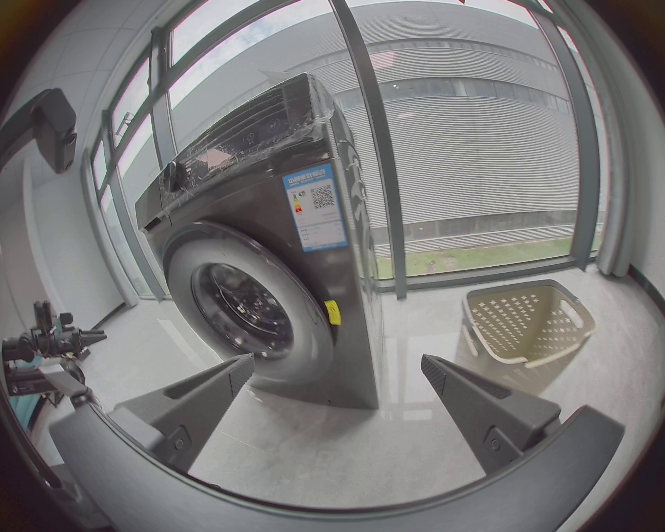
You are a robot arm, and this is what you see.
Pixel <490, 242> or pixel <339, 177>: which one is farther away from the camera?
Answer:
Pixel <490, 242>.
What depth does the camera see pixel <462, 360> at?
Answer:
16.1 inches.
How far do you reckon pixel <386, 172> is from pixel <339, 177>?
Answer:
25.0 inches.
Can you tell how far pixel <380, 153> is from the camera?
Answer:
27.3 inches.
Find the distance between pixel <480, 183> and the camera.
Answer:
29.0 inches.
